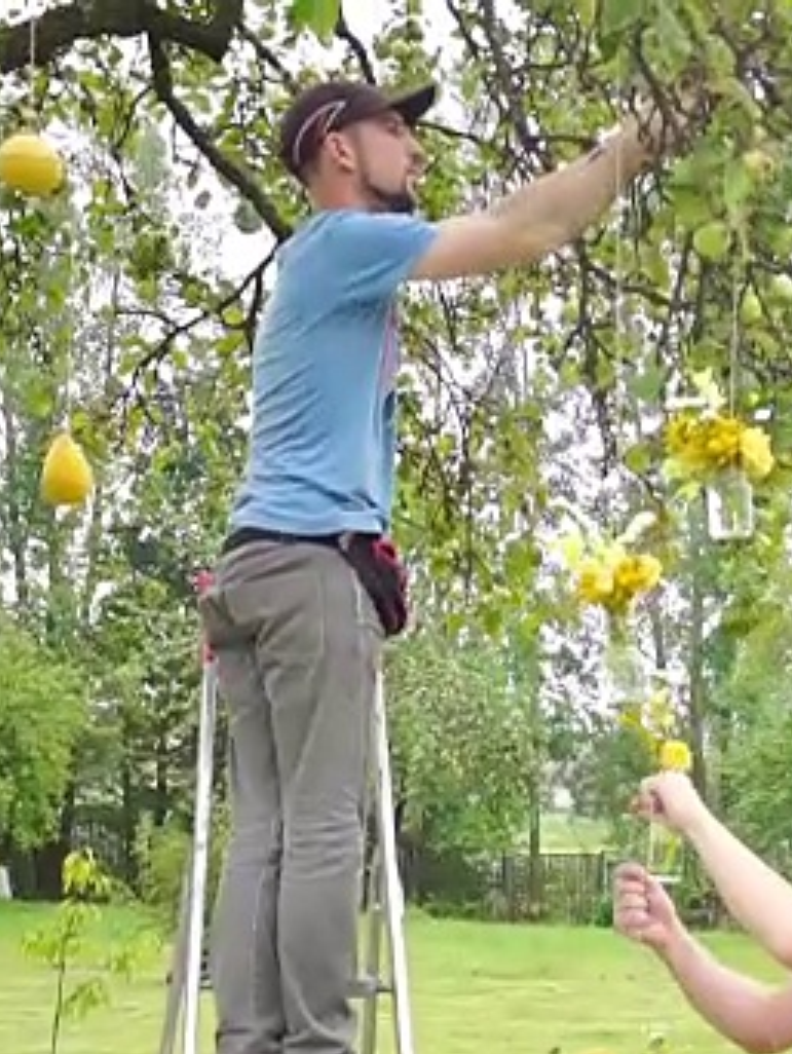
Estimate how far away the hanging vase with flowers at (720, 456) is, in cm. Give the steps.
Endpoints: (668, 402), (753, 533)
Real size ≈ 15.8 cm
Apparent size = √((753 - 668)² + (533 - 402)²) = 156 px
Focal length ≈ 2140 px
Depth = focal length × real size / apparent size = 2140 × 15.8 / 156 = 216.7 cm
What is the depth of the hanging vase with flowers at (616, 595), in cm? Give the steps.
Endpoints: (585, 530), (633, 702)
Real size ≈ 17.9 cm
Apparent size = √((633 - 585)² + (702 - 530)²) = 179 px
Depth = focal length × real size / apparent size = 2140 × 17.9 / 179 = 214.0 cm
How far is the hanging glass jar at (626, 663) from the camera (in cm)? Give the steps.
Endpoints: (613, 619), (637, 707)
Real size ≈ 9.3 cm
Apparent size = √((637 - 613)² + (707 - 619)²) = 91 px
Depth = focal length × real size / apparent size = 2140 × 9.3 / 91 = 218.7 cm
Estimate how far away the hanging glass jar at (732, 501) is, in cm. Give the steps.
Endpoints: (730, 469), (730, 541)
Real size ≈ 7.5 cm
Apparent size = 541 - 469 = 72 px
Depth = focal length × real size / apparent size = 2140 × 7.5 / 72 = 222.9 cm
